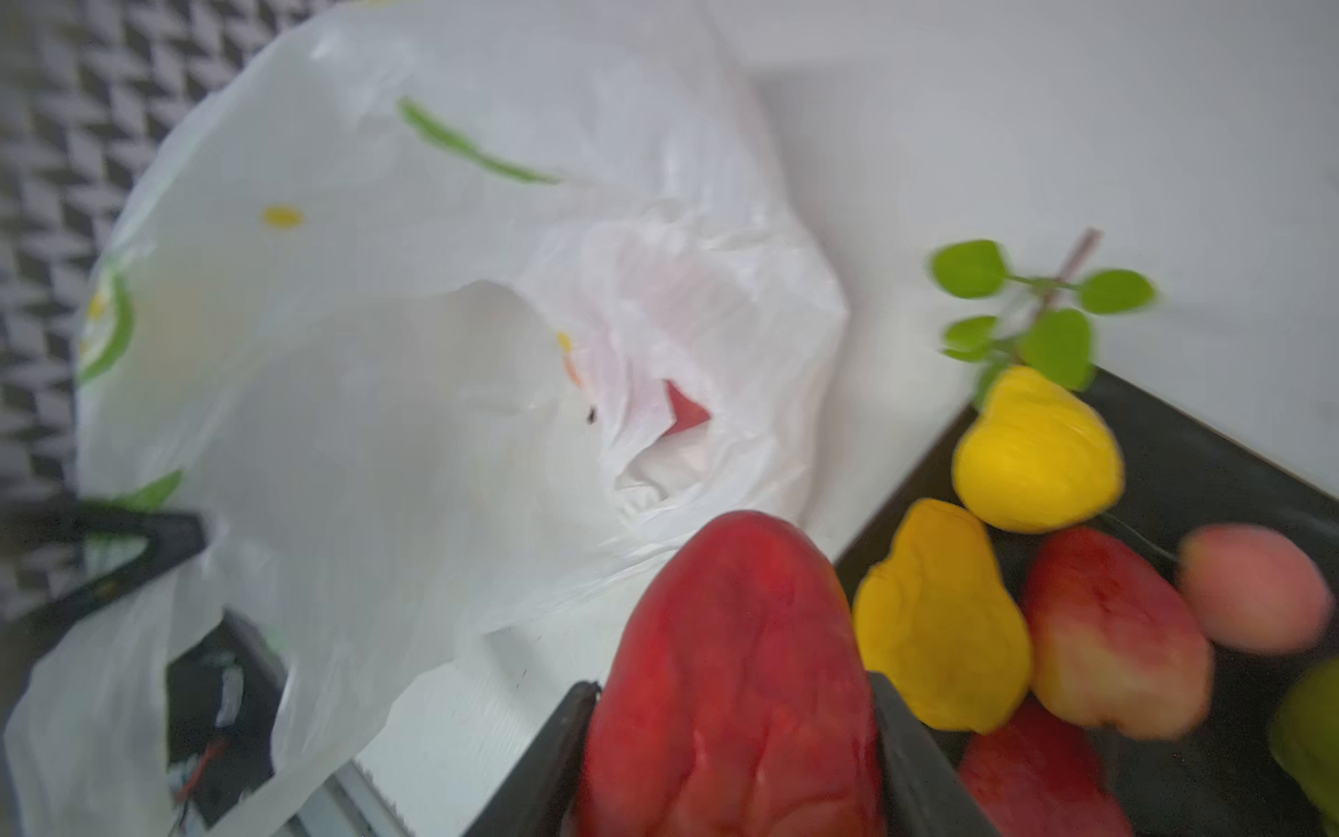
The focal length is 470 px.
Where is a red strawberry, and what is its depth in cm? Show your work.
Pixel: (732, 616)
Edges: (610, 674), (867, 674)
Size in the image = 867 - 610 = 257 px
True size ≈ 4.2 cm
Depth = focal length · true size / size in the image = 470 · 4.2 / 257 = 7.7 cm
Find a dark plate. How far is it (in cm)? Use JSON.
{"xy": [1196, 462], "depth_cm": 19.4}
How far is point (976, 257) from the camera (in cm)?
26.8
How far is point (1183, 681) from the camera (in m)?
0.138
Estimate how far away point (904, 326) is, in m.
0.269
